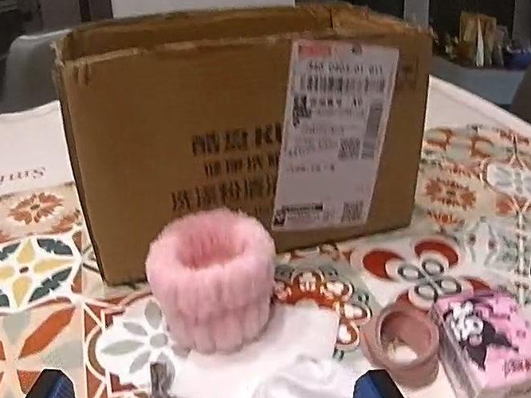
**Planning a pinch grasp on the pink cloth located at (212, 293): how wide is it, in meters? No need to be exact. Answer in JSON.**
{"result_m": 0.06}

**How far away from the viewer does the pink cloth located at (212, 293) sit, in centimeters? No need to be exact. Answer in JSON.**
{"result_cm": 24}

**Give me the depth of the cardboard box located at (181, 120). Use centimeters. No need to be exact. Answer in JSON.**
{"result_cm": 26}

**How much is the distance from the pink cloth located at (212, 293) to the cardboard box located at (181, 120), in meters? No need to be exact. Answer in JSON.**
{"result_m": 0.10}

